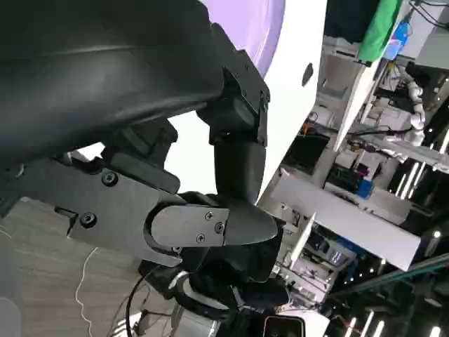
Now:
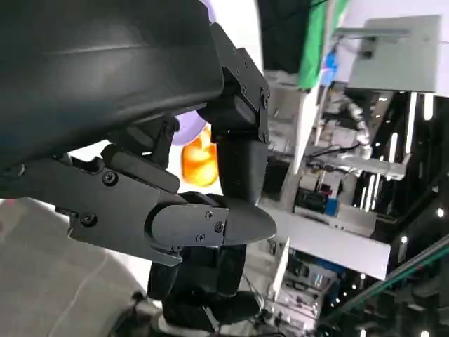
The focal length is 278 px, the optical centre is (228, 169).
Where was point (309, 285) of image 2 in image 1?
[326, 260]
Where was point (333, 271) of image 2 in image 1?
[353, 251]
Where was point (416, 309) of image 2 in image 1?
[433, 304]
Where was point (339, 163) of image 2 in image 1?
[384, 146]
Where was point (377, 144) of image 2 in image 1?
[430, 130]
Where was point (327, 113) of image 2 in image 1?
[382, 89]
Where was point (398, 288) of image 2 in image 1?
[418, 280]
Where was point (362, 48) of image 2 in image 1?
[443, 18]
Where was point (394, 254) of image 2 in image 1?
[422, 247]
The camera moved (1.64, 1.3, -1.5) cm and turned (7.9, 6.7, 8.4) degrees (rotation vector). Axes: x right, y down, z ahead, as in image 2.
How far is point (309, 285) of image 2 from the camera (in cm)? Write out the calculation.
Same point in image 1: (326, 260)
Lens distortion: small
With the camera's turn undone = (326, 260) rotated by (-7.9, -6.7, -8.4) degrees = (310, 287)
Shift in y = 287 − 285 = 2 px, too small to triangulate
Estimated depth ≈ 467.4 cm
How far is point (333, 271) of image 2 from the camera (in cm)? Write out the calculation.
Same point in image 1: (353, 251)
Lens distortion: small
With the camera's turn undone = (353, 251) rotated by (-7.9, -6.7, -8.4) degrees = (334, 272)
Shift in x = 334 − 333 = 1 px, too small to triangulate
Estimated depth ≈ 457.3 cm
